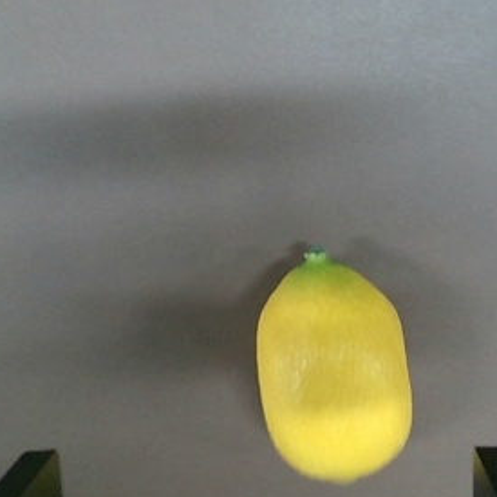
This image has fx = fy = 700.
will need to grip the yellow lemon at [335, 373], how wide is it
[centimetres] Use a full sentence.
The physical width of the yellow lemon at [335, 373] comes out to 5.9 centimetres.
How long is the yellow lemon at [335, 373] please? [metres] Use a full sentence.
The length of the yellow lemon at [335, 373] is about 0.092 metres.
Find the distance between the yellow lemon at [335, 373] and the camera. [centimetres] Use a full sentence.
The yellow lemon at [335, 373] lies at roughly 25.9 centimetres from the camera.
